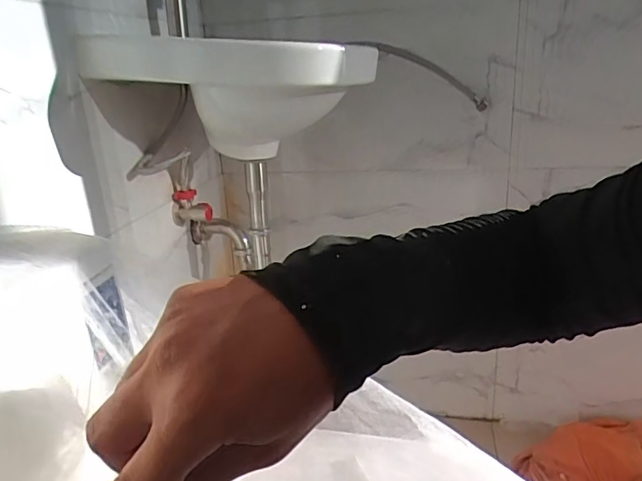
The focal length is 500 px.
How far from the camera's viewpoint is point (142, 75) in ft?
2.151

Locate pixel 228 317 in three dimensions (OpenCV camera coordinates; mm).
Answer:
(-39, 33, 211)

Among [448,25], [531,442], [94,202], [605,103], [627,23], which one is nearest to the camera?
[94,202]

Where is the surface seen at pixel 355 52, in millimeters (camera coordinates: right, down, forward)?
(47, -255, 673)

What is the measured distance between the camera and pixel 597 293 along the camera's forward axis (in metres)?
0.328

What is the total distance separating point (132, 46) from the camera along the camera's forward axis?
62.7 cm

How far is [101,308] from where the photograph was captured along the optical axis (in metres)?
0.459

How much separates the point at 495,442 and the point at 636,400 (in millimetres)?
318

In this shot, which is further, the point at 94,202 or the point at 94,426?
the point at 94,202

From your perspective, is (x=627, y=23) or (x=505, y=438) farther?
(x=505, y=438)

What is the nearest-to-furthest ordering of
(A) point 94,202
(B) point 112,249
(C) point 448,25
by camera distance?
(B) point 112,249, (A) point 94,202, (C) point 448,25

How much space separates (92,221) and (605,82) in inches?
33.85

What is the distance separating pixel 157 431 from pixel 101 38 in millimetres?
614

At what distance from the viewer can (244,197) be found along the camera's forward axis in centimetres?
111.7

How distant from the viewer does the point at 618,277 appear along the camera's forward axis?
322 mm

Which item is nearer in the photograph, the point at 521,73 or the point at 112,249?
the point at 112,249

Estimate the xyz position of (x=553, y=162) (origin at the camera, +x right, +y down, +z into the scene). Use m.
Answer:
(0.434, -0.145, 0.927)

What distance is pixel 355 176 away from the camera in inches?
38.93

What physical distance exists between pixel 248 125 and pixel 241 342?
1.880ft

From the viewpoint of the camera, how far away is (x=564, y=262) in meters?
0.324

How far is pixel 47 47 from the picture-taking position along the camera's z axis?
1.949 feet

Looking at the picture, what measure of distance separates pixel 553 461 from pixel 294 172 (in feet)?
2.563

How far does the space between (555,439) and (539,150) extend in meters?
0.595
